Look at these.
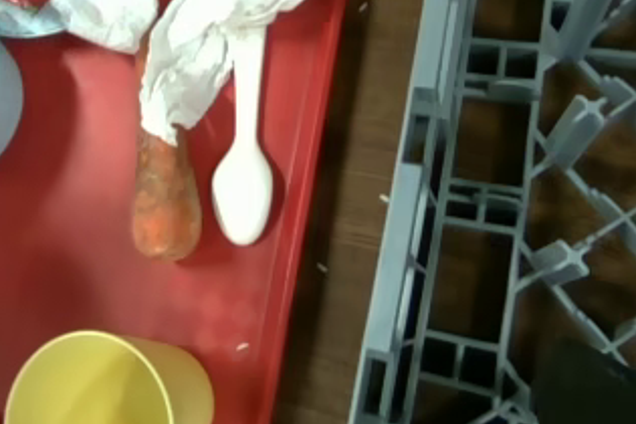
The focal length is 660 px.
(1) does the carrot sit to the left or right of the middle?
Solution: Left.
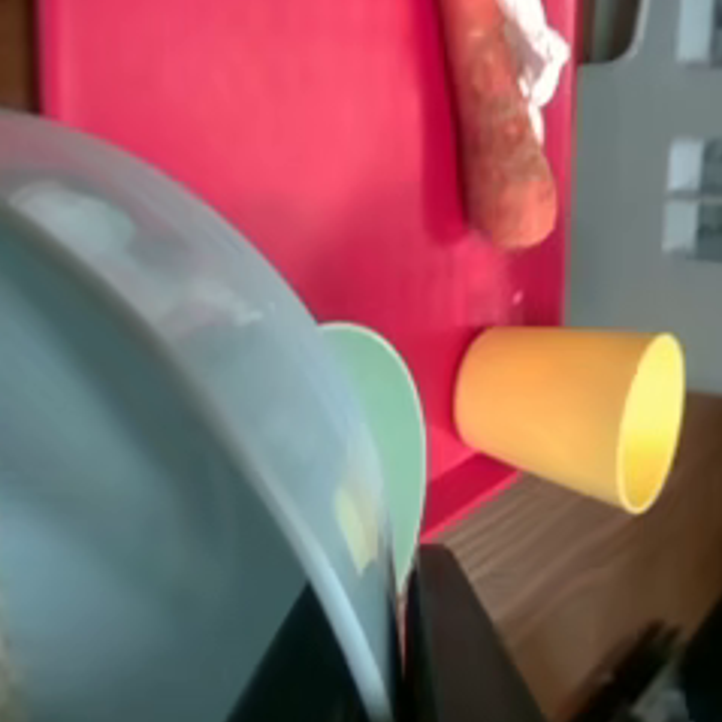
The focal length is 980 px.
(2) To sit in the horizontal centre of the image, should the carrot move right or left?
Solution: Left.
